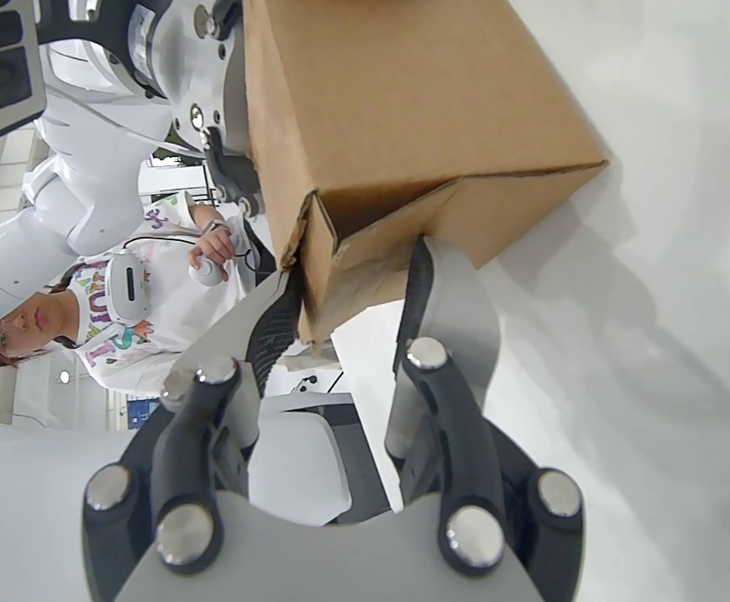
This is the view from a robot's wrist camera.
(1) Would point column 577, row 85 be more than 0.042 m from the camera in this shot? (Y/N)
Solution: Y
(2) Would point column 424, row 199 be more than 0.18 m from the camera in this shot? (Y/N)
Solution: N
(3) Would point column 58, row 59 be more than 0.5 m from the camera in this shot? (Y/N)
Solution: N
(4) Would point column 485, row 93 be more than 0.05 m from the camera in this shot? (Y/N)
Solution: Y
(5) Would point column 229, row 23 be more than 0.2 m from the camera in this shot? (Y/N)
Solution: N
